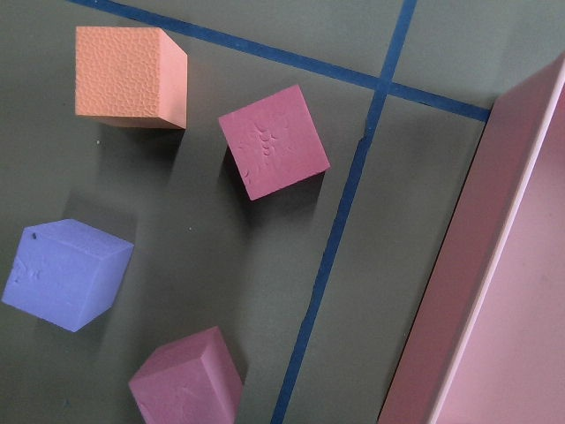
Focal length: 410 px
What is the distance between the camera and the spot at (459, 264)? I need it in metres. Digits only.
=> 0.285
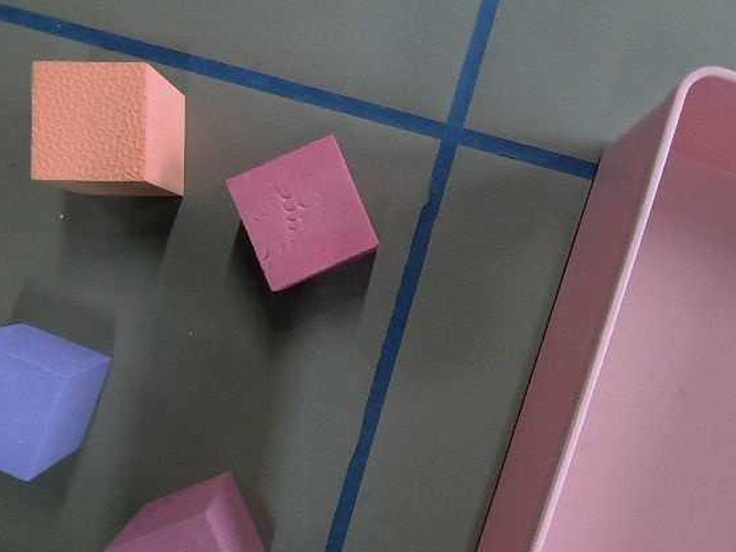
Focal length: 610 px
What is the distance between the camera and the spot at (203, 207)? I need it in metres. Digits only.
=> 0.368
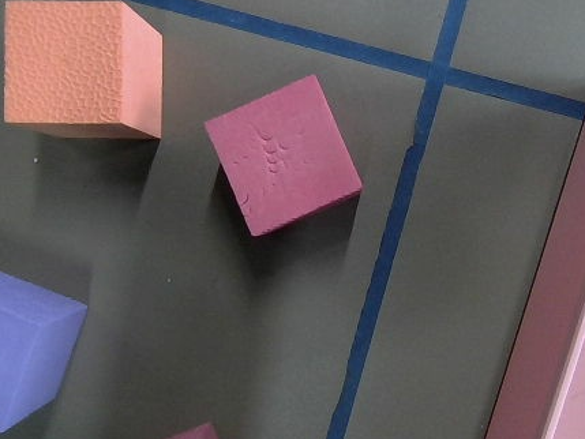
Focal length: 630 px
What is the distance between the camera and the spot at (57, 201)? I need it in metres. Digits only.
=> 0.382
